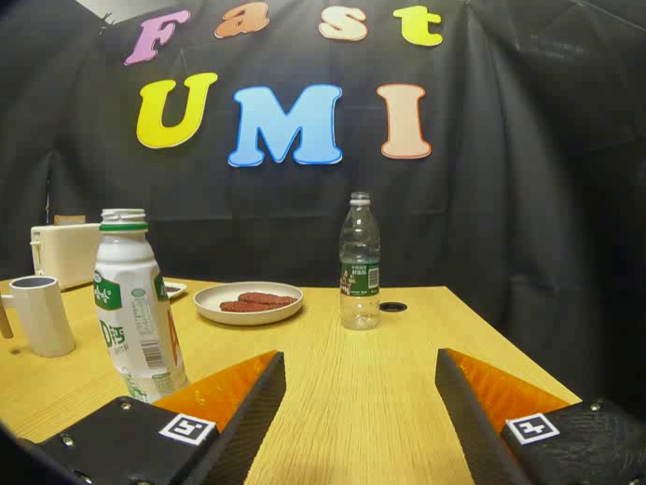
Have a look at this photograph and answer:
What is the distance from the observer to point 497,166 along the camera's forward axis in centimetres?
72.9

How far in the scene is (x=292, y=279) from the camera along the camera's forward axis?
2.821 ft

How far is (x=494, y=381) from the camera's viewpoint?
0.101 meters

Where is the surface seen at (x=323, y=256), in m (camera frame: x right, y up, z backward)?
(-0.001, -0.046, -0.846)

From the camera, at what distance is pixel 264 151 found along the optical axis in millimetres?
822

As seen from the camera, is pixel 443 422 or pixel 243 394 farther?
pixel 443 422

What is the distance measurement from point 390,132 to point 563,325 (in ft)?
2.484

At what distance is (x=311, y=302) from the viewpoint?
23.59 inches

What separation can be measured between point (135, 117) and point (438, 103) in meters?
1.014

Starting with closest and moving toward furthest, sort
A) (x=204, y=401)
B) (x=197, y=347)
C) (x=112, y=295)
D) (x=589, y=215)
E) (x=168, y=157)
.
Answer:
(x=204, y=401) → (x=112, y=295) → (x=197, y=347) → (x=589, y=215) → (x=168, y=157)

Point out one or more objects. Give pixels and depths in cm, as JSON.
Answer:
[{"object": "wooden worktop", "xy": [359, 447], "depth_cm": 17.9}]

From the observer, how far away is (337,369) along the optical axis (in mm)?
315

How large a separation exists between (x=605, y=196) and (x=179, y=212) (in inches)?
45.27

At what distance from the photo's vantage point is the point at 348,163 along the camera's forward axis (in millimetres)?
811

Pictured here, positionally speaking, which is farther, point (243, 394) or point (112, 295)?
point (112, 295)

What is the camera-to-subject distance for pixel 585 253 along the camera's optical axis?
52.9cm

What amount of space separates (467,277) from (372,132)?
0.546 metres

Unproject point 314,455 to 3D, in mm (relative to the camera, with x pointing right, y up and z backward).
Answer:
(-14, -177, -170)
